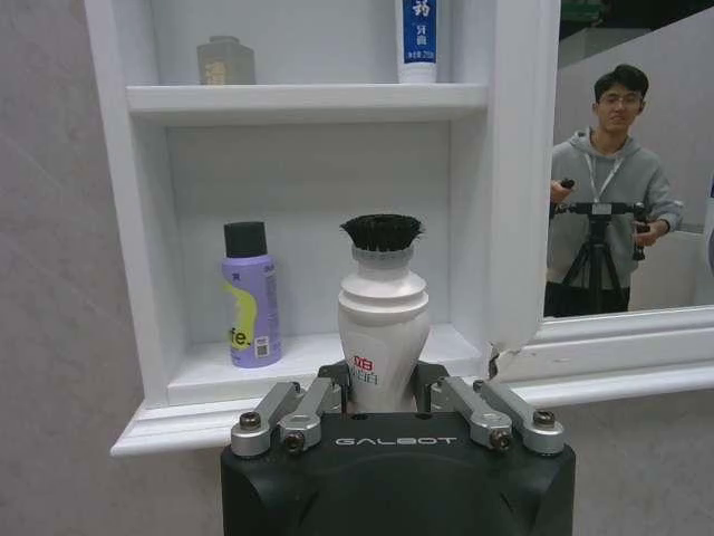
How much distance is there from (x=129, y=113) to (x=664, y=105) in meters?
0.431

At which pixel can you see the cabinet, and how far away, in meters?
[302, 101], 0.300 meters

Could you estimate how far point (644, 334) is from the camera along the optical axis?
371mm

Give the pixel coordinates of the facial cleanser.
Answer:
[382, 318]

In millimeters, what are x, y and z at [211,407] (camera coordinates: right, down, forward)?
(-112, 101, 335)

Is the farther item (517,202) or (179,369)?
(179,369)

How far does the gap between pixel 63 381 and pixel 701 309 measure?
0.588 meters

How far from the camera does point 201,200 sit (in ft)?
1.271

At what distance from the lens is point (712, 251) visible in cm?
40.4

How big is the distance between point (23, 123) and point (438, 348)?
0.403 m

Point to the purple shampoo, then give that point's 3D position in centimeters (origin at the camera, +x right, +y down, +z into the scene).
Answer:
(251, 295), at (-8.3, 1.5, 34.3)

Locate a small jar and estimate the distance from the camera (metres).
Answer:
(225, 61), 0.320 metres

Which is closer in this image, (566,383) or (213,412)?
(213,412)

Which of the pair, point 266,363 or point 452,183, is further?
point 452,183

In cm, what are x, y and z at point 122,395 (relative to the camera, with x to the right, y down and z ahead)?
(-22.8, 11.6, 42.1)

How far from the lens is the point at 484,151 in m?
0.334

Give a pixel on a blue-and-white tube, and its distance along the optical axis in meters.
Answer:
(418, 38), 0.346 meters

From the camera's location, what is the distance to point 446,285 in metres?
0.441

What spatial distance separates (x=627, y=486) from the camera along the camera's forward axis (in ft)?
1.748

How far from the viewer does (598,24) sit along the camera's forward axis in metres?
0.340

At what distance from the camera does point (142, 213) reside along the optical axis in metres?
0.304

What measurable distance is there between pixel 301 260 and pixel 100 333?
200mm
